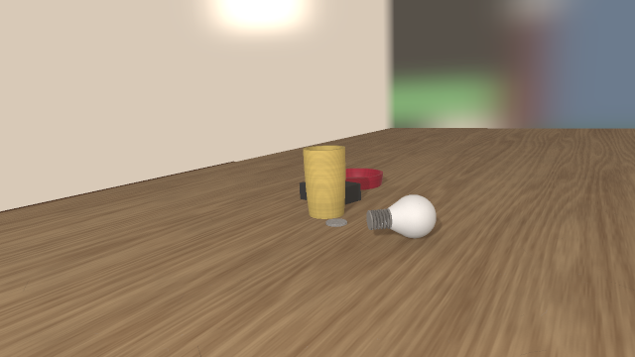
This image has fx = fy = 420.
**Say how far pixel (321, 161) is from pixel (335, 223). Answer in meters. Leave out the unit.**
0.061

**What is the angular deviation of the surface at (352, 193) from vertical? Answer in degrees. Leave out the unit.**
0

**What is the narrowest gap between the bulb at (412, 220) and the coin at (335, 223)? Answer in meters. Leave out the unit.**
0.043

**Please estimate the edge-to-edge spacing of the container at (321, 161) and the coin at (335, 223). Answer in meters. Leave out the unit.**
0.008

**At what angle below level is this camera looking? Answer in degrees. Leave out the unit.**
11

